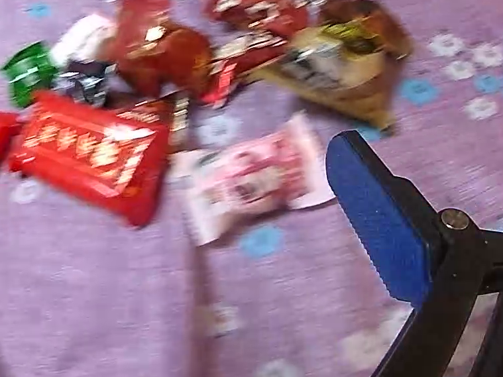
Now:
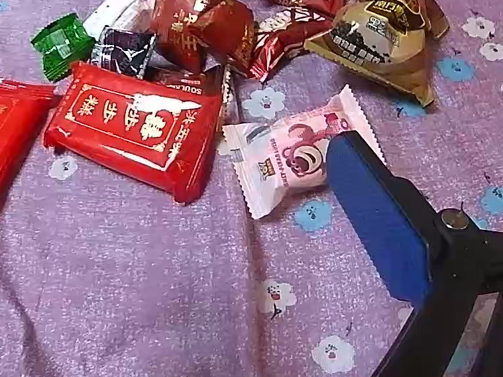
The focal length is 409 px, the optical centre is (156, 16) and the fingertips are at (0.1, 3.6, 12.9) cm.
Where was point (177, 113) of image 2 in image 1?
[129, 141]
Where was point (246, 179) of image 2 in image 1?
[193, 205]
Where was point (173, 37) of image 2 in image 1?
[130, 65]
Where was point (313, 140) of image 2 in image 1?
[260, 168]
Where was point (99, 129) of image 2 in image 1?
[56, 156]
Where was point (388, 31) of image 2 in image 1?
[342, 56]
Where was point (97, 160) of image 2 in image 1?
[54, 186]
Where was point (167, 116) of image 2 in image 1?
[119, 144]
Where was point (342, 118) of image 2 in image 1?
[292, 145]
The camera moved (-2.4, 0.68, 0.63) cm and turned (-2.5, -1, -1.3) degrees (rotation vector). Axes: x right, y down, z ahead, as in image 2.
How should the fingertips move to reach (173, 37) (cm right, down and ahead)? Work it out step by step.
Same point in image 1: (130, 65)
Lens distortion: small
Corrected for the turn = (130, 65) rotated by (2.5, 1, 1.3) degrees = (136, 46)
Shift in x = 136 - 173 = -37 px
Pixels from centre = 136 - 156 = -20 px
Depth = (focal length * move right - pixels from centre * move ahead) / shift = (409 * (-2.4) - (-20) * 0.63) / (-37) = (-981.6 - (-12.6)) / (-37) = -969 / (-37) = 26.2 cm
Right of the camera = (x - centre x) * depth / focal length = (173 - 156) * 26.2 / 409 = 1.1 cm
Down from the camera = (y - centre y) * depth / focal length = (37 - 16) * 26.2 / 409 = 1.3 cm
Offset = (right, down, depth) - fingertips = (1.1, 1.3, 26.2) - (0.1, 3.6, 12.9) = (1.0, -2.3, 13.3) cm
Between the fingers? no
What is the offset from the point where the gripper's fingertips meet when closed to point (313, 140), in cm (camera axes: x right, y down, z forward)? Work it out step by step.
Same point in image 1: (260, 168)
Lens distortion: too large to triangulate
Depth: about 17.9 cm
Right of the camera: about 7.5 cm
Down from the camera: about 6.0 cm
Offset = (right, down, depth) - fingertips = (7.5, 6.0, 17.9) - (0.1, 3.6, 12.9) = (7.4, 2.4, 5.0) cm
Between the fingers? no
